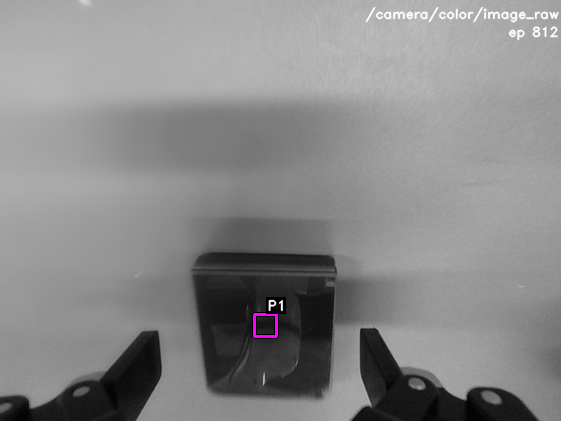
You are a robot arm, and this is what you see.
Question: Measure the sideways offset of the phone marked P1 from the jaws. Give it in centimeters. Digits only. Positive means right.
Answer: 0.2

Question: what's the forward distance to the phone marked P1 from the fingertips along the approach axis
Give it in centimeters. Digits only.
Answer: 0.9

